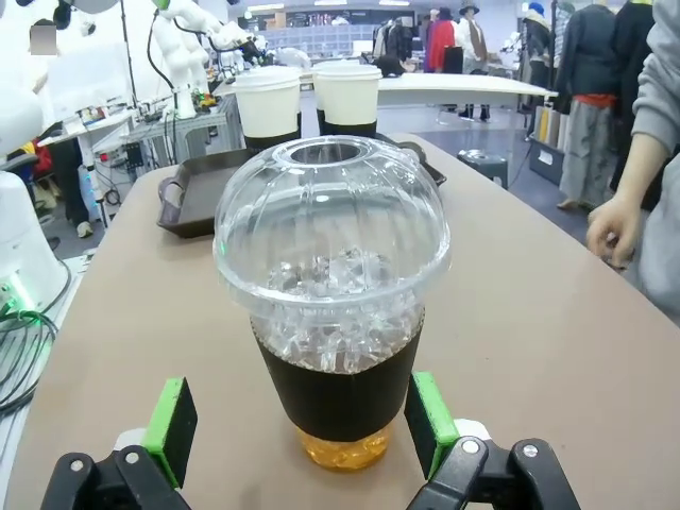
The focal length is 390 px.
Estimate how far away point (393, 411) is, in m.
0.18
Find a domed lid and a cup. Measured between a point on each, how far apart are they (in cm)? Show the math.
Domed lid: at (332, 228), depth ≈ 11.8 cm
Cup: at (347, 85), depth ≈ 47.2 cm
Offset across the image ≈ 22.6 cm
Depth offset = 47.2 − 11.8 = 35.4 cm
Distance = √(offset across the image² + depth offset²) = √(22.6² + 35.4²) = 42.0 cm
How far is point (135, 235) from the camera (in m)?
0.48
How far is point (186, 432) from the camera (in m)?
0.11
